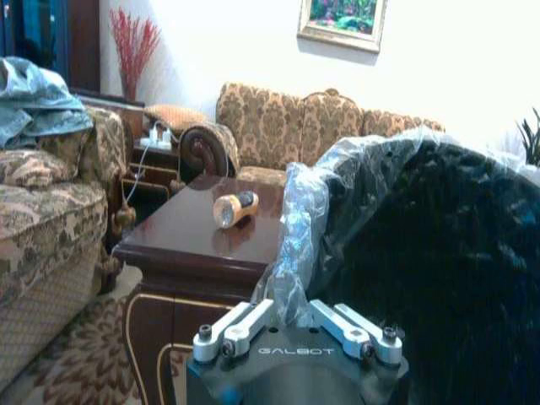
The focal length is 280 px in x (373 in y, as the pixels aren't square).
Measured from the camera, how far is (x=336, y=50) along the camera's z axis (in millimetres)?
2599

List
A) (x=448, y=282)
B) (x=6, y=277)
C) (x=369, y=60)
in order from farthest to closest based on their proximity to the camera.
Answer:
(x=369, y=60) → (x=6, y=277) → (x=448, y=282)

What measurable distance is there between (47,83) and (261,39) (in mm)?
1829

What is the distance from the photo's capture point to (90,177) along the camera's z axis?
1.185 meters

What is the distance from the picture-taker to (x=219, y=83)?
8.549 ft

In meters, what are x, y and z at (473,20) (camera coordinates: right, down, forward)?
(1.910, -1.309, 2.592)

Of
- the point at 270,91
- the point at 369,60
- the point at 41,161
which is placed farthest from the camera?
the point at 369,60

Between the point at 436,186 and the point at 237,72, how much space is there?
2.588 metres

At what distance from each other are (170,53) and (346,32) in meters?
1.664

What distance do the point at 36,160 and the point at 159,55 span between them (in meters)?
1.806

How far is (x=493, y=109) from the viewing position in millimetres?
2727

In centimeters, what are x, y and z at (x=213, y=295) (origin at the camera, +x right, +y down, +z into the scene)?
(-14.1, 16.3, 64.4)

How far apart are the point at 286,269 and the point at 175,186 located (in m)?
1.786

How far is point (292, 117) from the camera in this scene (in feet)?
7.855

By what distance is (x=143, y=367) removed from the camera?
0.680 metres

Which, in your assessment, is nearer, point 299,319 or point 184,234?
point 299,319

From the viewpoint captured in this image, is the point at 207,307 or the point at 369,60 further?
the point at 369,60

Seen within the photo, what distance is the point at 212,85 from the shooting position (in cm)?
260.4

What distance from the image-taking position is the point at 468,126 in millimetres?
2745

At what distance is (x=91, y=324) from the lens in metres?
1.186

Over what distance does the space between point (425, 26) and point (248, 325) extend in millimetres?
3147

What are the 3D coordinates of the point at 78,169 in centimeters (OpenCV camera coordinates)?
(-84.1, -11.2, 116.8)

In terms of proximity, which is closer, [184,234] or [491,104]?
[184,234]
